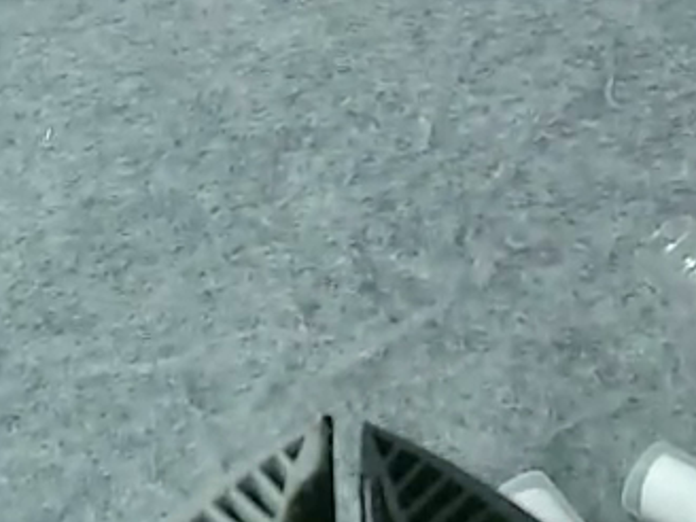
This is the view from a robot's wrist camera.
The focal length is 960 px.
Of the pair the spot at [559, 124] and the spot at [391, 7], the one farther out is the spot at [391, 7].
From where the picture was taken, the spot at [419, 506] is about 109 mm away.
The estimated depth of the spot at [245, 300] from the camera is 238 mm.
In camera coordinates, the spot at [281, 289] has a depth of 238 mm.
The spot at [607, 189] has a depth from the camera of 233 mm.
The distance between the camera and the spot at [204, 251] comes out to 251 mm.
